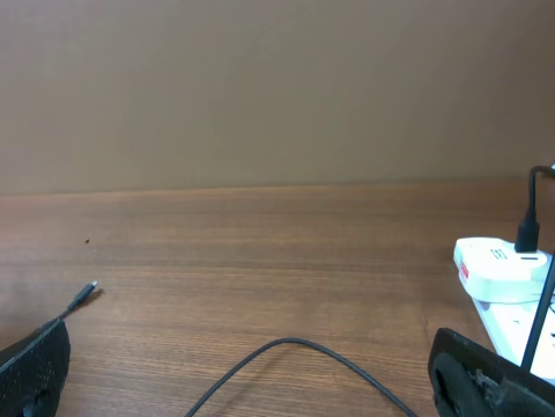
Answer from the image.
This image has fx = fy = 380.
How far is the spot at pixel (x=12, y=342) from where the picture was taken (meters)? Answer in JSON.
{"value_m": 0.346}
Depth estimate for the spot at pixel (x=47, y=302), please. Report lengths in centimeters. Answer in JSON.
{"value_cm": 39.7}
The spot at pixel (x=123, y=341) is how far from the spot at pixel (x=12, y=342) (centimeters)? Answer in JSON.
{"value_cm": 11.6}
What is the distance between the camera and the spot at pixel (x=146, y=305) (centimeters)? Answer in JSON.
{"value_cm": 38.3}
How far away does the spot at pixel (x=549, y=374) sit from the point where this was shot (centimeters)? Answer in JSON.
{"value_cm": 25.9}
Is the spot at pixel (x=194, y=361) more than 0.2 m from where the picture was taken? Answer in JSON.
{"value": true}
